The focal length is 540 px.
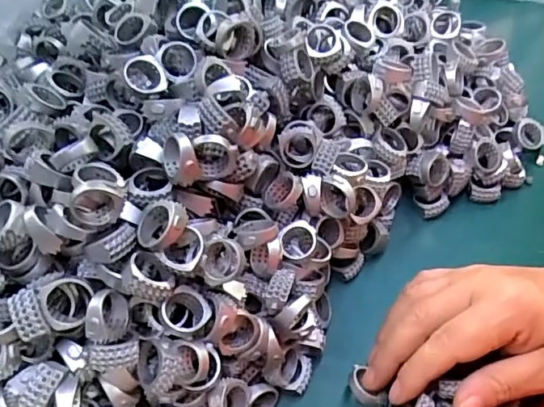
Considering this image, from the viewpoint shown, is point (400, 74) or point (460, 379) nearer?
point (460, 379)

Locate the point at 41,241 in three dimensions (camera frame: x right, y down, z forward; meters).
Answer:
(-0.104, 0.017, 0.252)

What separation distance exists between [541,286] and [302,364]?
13.9 cm

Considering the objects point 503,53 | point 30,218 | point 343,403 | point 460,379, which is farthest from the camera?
point 503,53

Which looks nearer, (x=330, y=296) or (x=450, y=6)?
(x=330, y=296)

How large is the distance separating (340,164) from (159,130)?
112mm

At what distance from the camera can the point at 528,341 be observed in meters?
0.269

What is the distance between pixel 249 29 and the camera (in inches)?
12.49

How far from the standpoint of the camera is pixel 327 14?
14.27 inches

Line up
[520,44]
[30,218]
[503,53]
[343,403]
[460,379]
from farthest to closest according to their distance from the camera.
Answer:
[520,44] → [503,53] → [343,403] → [460,379] → [30,218]

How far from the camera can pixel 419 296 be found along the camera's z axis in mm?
301

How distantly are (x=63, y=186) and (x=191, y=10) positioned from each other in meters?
0.133

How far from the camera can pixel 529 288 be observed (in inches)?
10.84

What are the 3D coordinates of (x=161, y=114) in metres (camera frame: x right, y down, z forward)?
(-0.057, -0.046, 0.285)

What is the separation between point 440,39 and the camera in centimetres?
37.6

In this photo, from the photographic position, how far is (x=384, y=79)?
33.4cm

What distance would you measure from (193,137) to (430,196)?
6.98 inches

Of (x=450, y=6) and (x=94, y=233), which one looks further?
(x=450, y=6)

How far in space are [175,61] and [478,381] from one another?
240 millimetres

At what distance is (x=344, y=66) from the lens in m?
0.342

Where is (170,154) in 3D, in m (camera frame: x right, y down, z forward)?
(-0.050, -0.024, 0.275)

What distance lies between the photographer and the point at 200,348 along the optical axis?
10.18 inches

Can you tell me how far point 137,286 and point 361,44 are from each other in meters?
0.203
